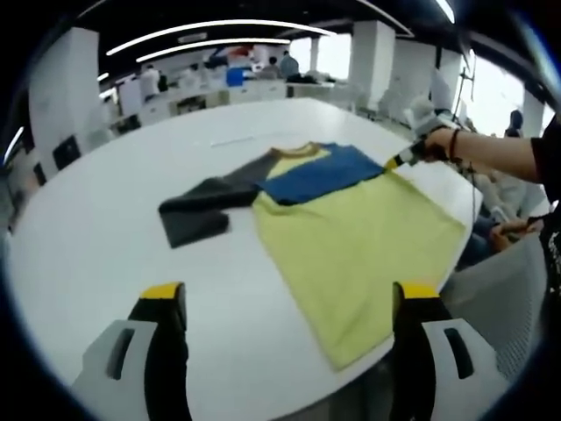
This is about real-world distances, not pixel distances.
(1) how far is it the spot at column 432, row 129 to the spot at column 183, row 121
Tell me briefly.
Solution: Best guess: 93.6 centimetres.
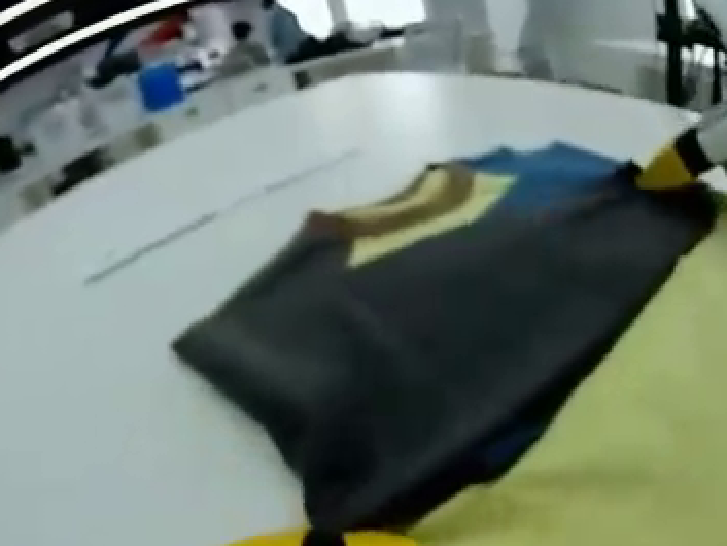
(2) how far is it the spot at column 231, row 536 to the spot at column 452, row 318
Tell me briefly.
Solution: Best guess: 11.6 centimetres.
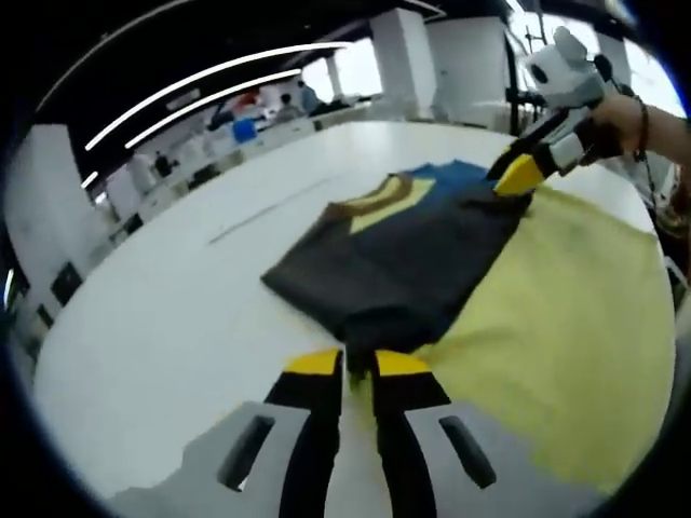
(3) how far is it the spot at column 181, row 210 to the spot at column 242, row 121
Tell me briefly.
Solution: Best guess: 183.1 centimetres.
